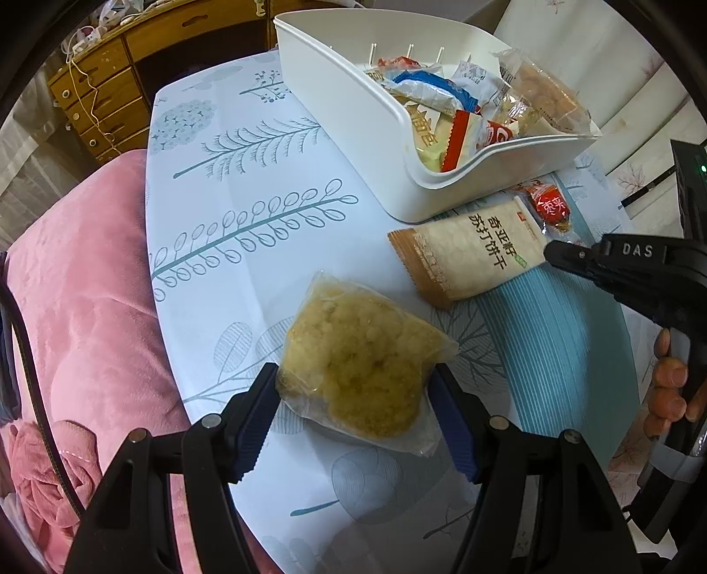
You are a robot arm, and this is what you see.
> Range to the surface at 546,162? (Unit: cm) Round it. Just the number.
18
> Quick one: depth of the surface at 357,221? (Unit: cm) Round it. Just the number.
19
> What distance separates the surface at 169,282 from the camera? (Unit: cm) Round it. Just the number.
16
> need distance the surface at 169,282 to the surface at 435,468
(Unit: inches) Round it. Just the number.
9
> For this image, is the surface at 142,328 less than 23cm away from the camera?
No.
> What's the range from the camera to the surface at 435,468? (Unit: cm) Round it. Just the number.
15
